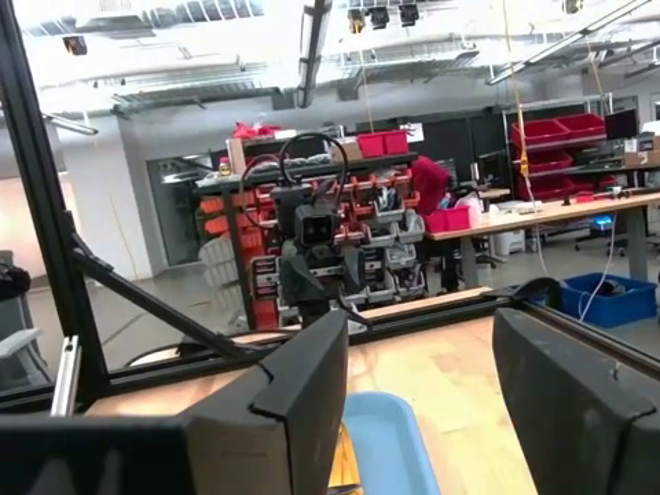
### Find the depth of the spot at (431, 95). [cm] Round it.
495 cm

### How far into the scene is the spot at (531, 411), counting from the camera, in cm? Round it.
8 cm

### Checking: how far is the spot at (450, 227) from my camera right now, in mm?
2409 mm

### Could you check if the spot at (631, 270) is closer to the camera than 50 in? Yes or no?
no

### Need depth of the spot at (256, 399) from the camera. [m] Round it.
0.06 m

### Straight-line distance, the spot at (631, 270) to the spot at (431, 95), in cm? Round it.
293 cm

